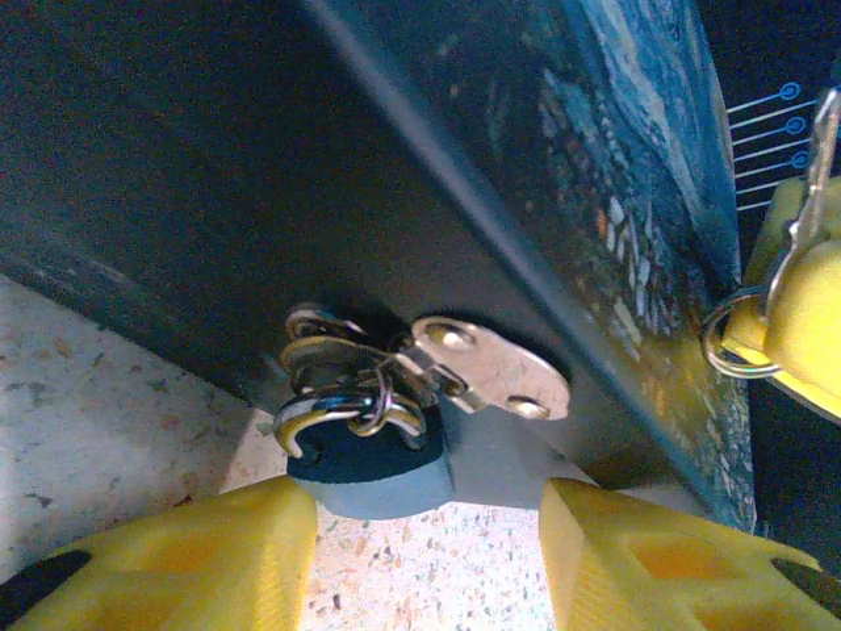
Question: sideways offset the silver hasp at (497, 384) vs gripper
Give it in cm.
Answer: Right by 0.8 centimeters.

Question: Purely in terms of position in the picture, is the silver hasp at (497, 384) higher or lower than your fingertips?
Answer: Higher.

